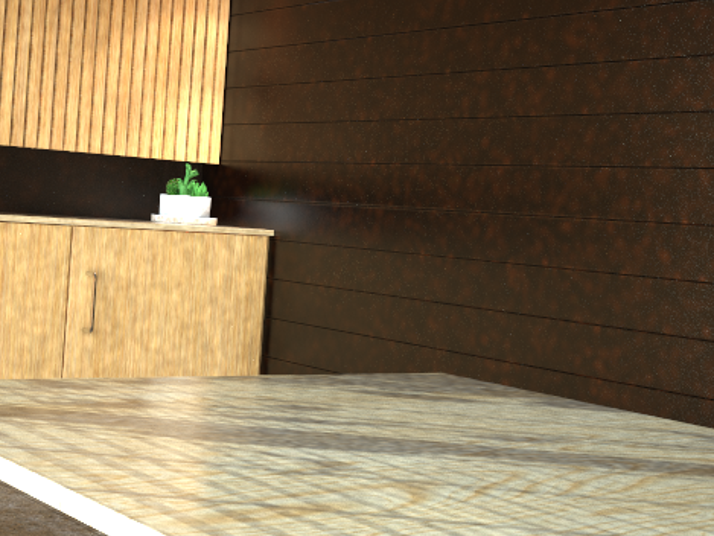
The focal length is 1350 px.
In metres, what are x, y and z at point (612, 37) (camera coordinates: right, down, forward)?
(1.06, -0.97, 5.71)

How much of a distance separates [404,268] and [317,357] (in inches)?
33.2

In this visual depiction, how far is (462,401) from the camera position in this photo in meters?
3.51

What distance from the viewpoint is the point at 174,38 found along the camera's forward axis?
25.7 ft

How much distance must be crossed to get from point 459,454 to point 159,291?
467 centimetres

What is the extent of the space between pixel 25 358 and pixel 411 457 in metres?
4.49

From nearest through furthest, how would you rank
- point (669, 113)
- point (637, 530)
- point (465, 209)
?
point (637, 530), point (669, 113), point (465, 209)

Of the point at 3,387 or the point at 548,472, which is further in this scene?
the point at 3,387

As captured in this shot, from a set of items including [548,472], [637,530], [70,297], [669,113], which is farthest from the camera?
[70,297]

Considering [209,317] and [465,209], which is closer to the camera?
[465,209]

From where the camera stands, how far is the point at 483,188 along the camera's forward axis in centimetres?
629

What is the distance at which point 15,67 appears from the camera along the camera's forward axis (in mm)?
7248

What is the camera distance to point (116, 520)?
1965 millimetres

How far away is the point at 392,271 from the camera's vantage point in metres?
6.79

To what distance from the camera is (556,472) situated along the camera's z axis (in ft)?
8.50

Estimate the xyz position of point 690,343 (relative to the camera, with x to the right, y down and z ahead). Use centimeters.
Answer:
(128, 29, 537)

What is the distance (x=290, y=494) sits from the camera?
2197mm

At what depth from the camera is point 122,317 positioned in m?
7.07

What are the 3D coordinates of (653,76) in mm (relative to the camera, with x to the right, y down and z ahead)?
(1193, -774, 5535)

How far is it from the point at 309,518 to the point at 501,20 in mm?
4512

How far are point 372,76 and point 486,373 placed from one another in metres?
1.70

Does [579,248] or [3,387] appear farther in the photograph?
[579,248]

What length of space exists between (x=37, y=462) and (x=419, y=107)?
4.60m
